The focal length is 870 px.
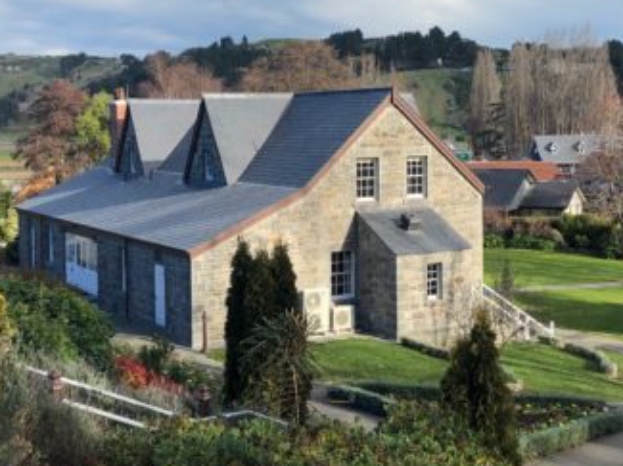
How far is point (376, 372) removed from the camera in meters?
22.7

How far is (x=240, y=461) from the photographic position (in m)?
7.61

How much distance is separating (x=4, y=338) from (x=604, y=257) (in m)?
49.7

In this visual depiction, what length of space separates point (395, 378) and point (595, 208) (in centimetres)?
4764

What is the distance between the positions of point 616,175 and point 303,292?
3939 cm

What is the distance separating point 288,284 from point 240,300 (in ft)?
3.19

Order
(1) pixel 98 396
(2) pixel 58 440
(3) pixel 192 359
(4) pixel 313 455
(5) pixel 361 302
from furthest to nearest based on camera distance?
(5) pixel 361 302 > (3) pixel 192 359 > (1) pixel 98 396 > (2) pixel 58 440 > (4) pixel 313 455

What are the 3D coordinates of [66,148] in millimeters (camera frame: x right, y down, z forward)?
(-17250, -6015, 62448)

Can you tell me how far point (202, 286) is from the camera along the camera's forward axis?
25600 mm

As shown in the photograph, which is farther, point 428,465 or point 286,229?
point 286,229

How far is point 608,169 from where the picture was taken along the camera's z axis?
61.2 meters

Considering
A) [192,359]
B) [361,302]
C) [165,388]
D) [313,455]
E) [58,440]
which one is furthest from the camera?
[361,302]

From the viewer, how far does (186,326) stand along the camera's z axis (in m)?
25.9

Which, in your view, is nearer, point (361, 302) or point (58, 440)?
point (58, 440)

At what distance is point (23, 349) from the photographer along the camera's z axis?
15.1 meters

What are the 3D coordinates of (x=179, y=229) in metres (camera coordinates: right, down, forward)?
(-4.11, -0.14, 27.57)

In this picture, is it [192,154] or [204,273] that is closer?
[204,273]

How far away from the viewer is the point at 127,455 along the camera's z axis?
8259 mm

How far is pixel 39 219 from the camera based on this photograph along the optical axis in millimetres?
38520

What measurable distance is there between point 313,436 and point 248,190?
69.5ft

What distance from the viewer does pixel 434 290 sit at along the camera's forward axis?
28.6 m

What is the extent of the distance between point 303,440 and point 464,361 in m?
4.55

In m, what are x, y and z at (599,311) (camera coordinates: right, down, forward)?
(12.01, 3.29, 35.72)
